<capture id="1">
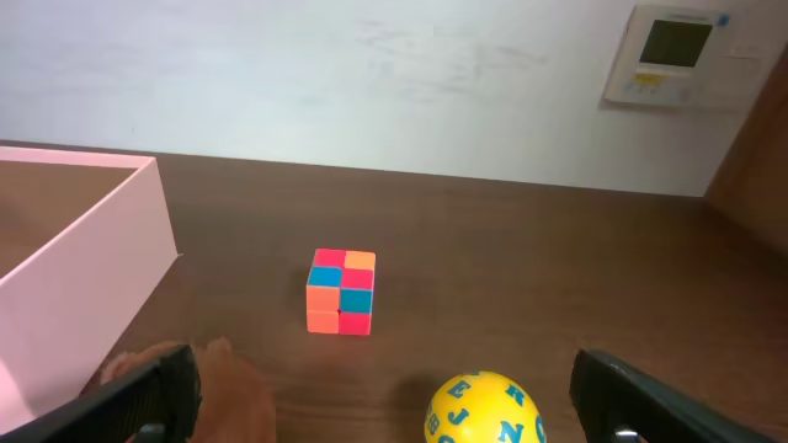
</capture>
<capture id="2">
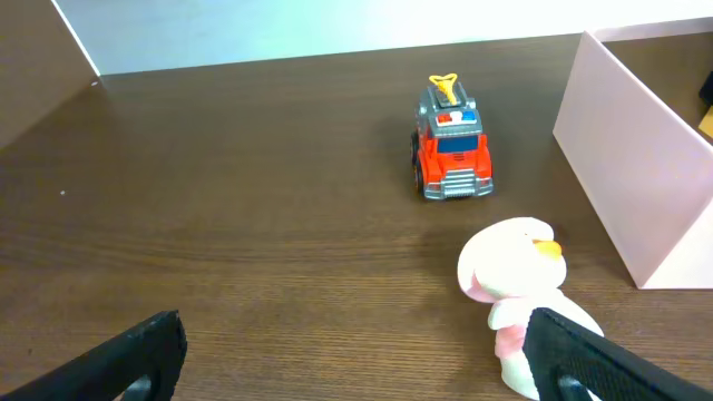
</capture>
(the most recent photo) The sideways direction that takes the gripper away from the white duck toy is left.
